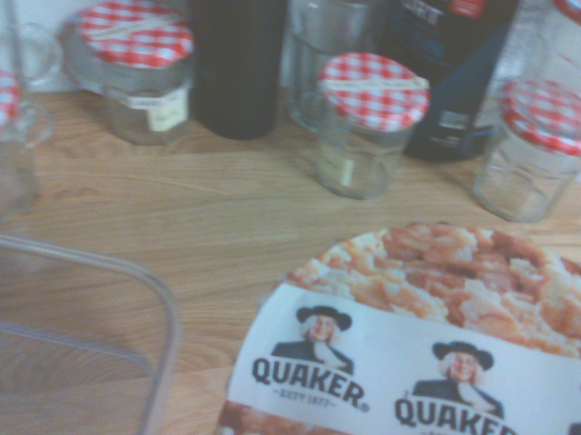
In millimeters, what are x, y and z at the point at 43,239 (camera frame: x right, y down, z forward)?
(-181, 16, 426)

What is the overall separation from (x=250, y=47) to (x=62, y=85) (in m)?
0.193

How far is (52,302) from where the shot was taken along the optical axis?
391 mm

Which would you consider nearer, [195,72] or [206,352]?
[206,352]

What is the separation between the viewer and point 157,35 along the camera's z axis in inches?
18.21

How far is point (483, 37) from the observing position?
43.2 cm

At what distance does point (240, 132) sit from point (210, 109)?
3.4cm

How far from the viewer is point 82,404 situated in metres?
0.349

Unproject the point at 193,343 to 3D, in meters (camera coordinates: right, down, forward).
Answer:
(-0.064, 0.084, 0.386)

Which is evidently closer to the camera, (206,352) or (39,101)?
(206,352)

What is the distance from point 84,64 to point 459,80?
328 mm

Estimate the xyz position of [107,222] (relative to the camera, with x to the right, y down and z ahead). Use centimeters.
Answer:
(-14.0, 0.4, 44.4)

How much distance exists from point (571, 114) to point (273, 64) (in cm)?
23.6

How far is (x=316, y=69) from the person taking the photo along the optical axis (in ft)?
1.660

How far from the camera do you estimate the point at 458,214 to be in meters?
0.486

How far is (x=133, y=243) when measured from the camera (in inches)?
17.14

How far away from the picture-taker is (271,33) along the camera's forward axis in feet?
1.529

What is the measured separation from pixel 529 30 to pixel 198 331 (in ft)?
1.078

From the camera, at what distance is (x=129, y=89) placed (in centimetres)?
46.8

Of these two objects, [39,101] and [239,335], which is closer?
[239,335]

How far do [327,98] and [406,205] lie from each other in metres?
0.118
